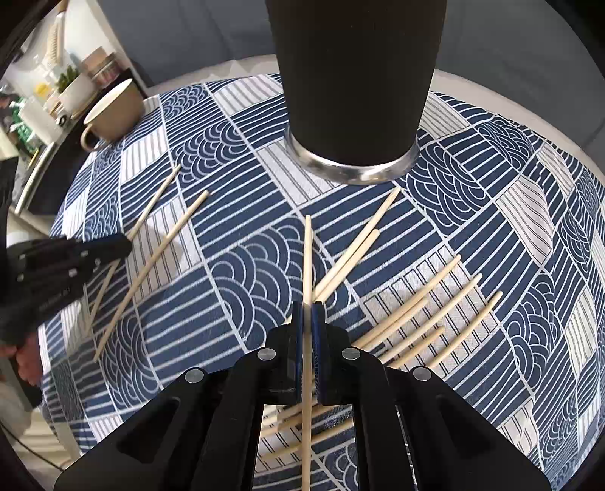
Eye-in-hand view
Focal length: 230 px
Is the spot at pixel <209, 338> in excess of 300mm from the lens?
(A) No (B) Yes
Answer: (A) No
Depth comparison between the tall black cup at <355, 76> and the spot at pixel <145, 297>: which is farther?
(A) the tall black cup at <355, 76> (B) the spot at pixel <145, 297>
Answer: (B) the spot at pixel <145, 297>
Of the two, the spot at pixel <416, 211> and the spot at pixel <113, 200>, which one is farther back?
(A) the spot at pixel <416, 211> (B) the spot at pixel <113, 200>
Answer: (B) the spot at pixel <113, 200>
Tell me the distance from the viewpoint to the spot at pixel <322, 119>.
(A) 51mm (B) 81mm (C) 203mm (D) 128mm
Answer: (D) 128mm
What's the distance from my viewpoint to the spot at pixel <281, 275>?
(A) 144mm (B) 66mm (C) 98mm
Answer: (A) 144mm
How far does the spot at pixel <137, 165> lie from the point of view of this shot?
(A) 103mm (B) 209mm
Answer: (B) 209mm
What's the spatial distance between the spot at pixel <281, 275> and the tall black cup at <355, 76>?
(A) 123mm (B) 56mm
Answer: (A) 123mm
